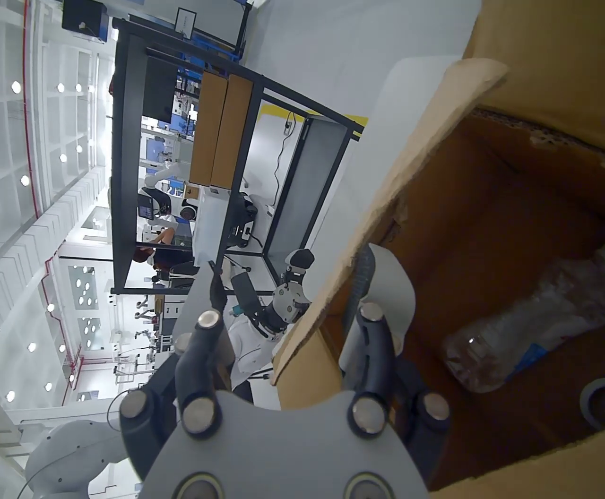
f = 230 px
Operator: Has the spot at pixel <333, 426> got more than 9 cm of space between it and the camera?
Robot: no
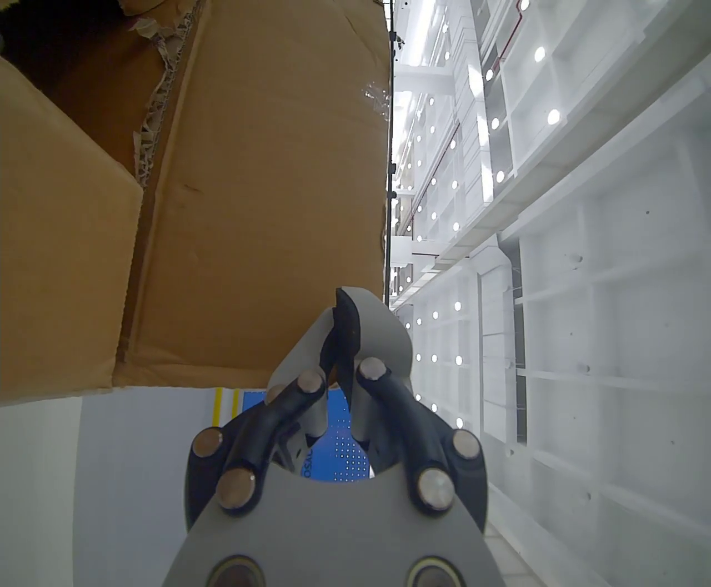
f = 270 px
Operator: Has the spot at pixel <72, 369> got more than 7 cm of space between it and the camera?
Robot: yes
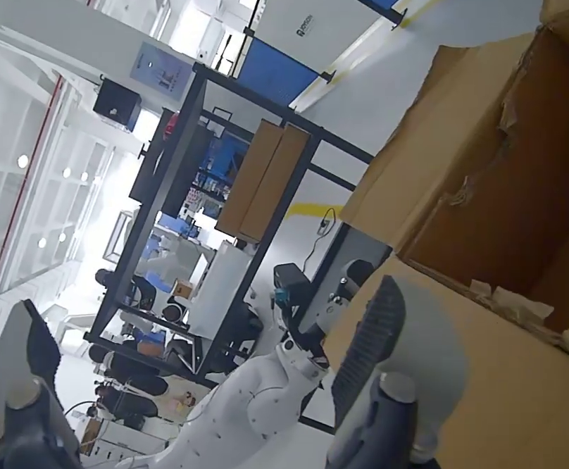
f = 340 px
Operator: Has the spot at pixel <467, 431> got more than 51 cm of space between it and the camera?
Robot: no
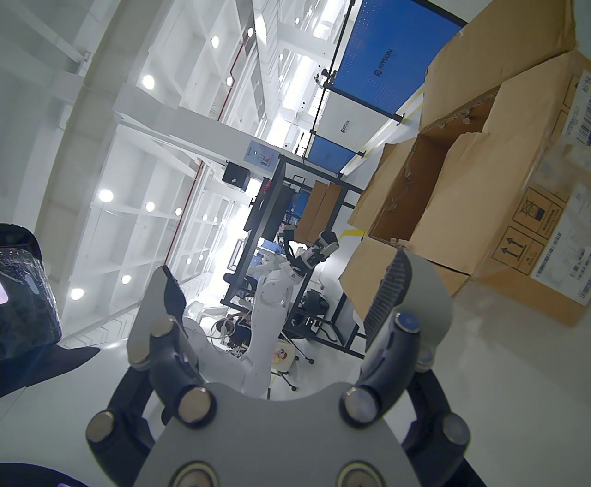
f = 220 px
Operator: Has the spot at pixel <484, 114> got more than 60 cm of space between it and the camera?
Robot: no
